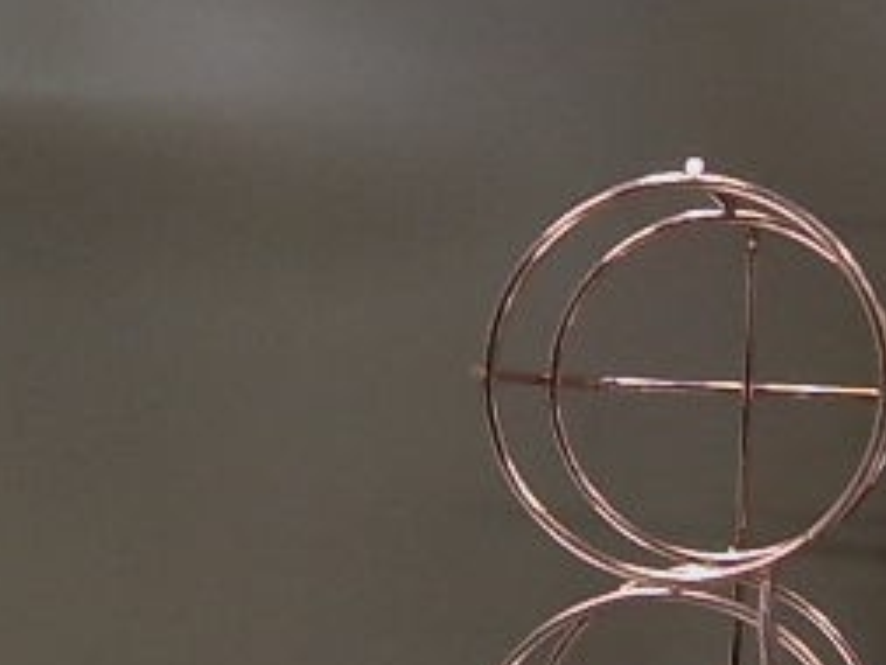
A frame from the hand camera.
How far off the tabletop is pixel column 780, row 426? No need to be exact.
approx. 0 cm
